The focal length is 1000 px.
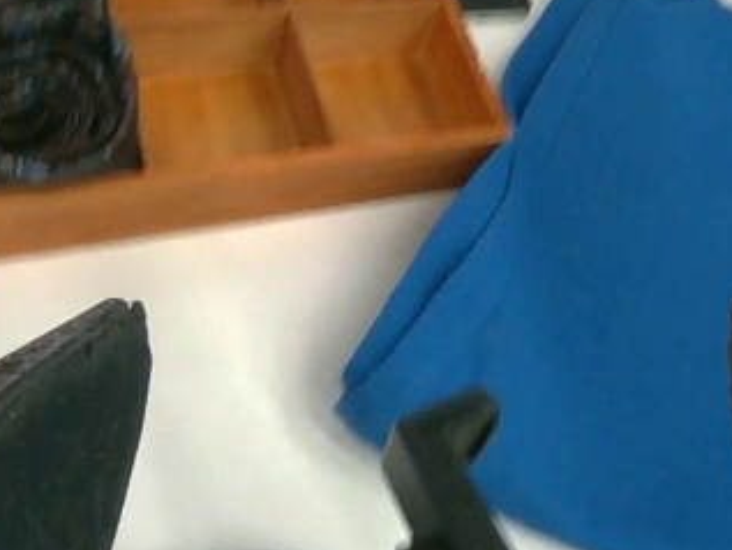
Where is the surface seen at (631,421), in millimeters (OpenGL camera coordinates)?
(120, -66, -449)

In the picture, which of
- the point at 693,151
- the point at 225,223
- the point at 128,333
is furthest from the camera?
the point at 693,151

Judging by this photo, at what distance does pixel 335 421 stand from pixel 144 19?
0.204 metres

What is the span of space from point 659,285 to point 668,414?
0.062 meters

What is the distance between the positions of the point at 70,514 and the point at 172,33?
386 millimetres

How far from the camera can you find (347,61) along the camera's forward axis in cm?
53.2

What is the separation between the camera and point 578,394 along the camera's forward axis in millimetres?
442

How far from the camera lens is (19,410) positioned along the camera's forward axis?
10.8cm

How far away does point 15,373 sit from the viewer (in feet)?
0.368

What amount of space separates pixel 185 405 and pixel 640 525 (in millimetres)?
203

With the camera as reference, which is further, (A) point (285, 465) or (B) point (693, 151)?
(B) point (693, 151)

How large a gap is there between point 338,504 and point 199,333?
0.314ft

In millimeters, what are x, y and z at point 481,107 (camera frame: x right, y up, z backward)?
(58, 84, -493)

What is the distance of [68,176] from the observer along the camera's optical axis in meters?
0.401

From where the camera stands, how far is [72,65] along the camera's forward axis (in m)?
0.444

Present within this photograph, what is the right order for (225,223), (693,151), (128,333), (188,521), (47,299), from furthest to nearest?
(693,151), (225,223), (47,299), (188,521), (128,333)

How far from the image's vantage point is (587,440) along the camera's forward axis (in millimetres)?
438

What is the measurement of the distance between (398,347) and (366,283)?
0.069m

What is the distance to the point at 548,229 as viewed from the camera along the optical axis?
0.466 m

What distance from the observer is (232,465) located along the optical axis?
1.403 feet

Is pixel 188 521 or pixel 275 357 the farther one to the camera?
pixel 275 357

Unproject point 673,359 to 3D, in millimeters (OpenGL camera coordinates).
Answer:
(145, -39, -464)

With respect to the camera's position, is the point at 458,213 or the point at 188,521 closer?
the point at 188,521
